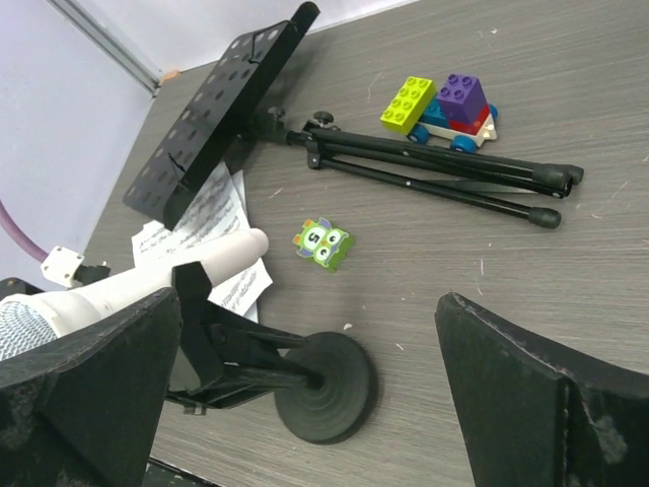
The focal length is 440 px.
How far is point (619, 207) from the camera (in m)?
0.394
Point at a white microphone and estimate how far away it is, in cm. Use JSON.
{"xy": [35, 319], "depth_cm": 19.9}
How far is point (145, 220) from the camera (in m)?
0.766
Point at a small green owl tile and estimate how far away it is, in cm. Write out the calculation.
Pixel: (322, 242)
Edge pixels: (312, 259), (332, 227)
Span in pixels = √((332 − 312)² + (259 − 227)²) = 38 px
Physical span ≈ 4.5 cm
Depth = focal length × physical span ÷ span in pixels = 440 × 4.5 ÷ 38 = 52.1 cm
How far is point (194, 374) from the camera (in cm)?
30.1
